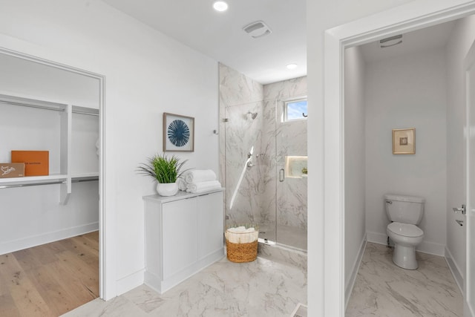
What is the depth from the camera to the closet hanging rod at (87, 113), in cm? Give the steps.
Edges: (72, 113), (98, 113)
Physical size across the line of sight ≈ 39.4 cm
Size in pixels = 98 - 72 = 26 px
Focal length ≈ 230 px
Depth = focal length × physical size / size in pixels = 230 × 39.4 / 26 = 348.5 cm
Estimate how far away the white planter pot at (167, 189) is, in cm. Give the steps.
Edges: (156, 189), (178, 189)
Physical size across the line of sight ≈ 23.4 cm
Size in pixels = 178 - 156 = 22 px
Depth = focal length × physical size / size in pixels = 230 × 23.4 / 22 = 244.6 cm
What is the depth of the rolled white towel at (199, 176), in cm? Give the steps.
Edges: (184, 177), (215, 173)
Physical size across the line of sight ≈ 36.2 cm
Size in pixels = √((215 - 184)² + (177 - 173)²) = 31 px
Depth = focal length × physical size / size in pixels = 230 × 36.2 / 31 = 268.6 cm
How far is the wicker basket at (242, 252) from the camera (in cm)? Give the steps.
Edges: (226, 251), (257, 251)
Physical size across the line of sight ≈ 37.7 cm
Size in pixels = 257 - 226 = 31 px
Depth = focal length × physical size / size in pixels = 230 × 37.7 / 31 = 279.7 cm
